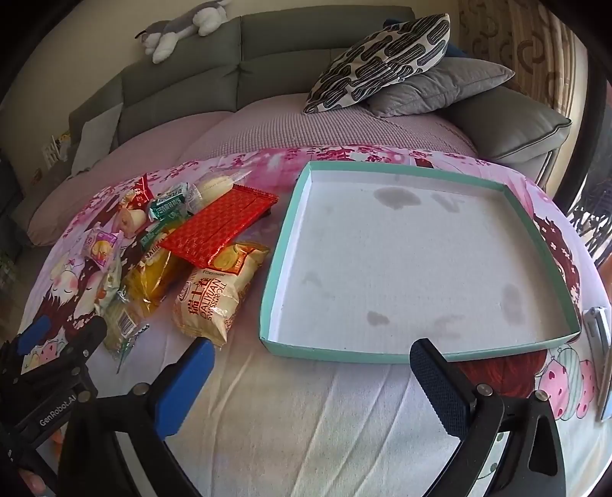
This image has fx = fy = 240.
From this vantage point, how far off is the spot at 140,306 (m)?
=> It's 0.181 m away.
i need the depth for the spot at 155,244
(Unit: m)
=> Roughly 0.196 m.
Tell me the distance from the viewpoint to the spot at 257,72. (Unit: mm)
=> It's roughly 767 mm from the lens.
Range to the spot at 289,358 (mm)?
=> Approximately 158 mm.
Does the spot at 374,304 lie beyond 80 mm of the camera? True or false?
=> true
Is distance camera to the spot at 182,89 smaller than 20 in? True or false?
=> false
